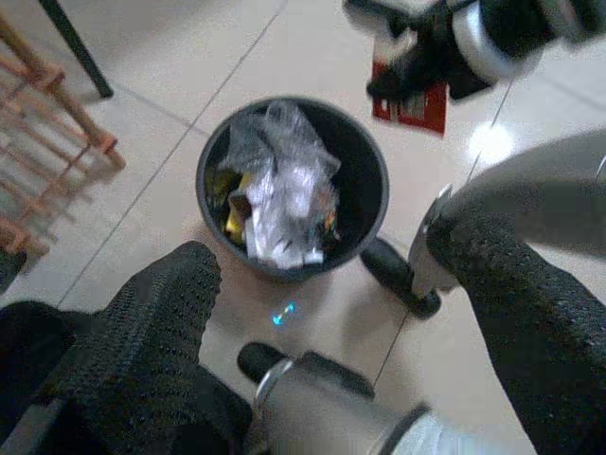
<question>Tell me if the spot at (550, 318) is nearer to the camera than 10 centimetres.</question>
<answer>yes</answer>
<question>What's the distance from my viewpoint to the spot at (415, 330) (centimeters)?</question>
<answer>71.4 centimetres</answer>
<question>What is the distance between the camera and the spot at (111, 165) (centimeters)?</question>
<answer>73.5 centimetres</answer>
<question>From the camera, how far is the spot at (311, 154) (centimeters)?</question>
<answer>56.8 centimetres</answer>
